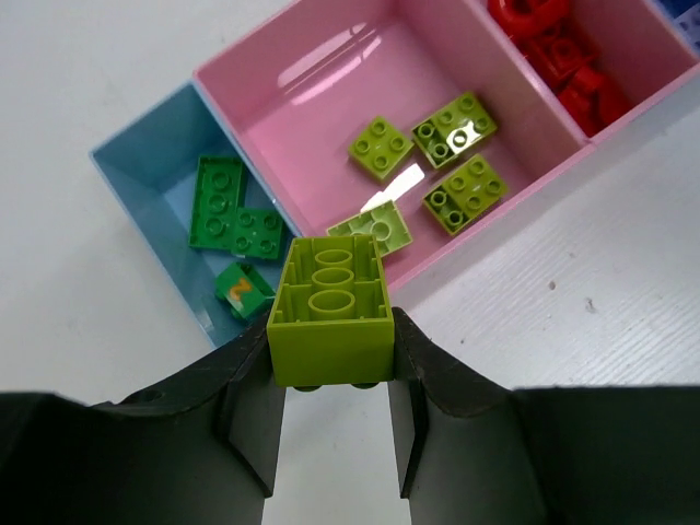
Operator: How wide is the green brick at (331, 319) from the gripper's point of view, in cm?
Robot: 3.2 centimetres
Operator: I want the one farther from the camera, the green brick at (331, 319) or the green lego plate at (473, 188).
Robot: the green lego plate
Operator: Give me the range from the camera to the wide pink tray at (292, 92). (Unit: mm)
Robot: 302 millimetres
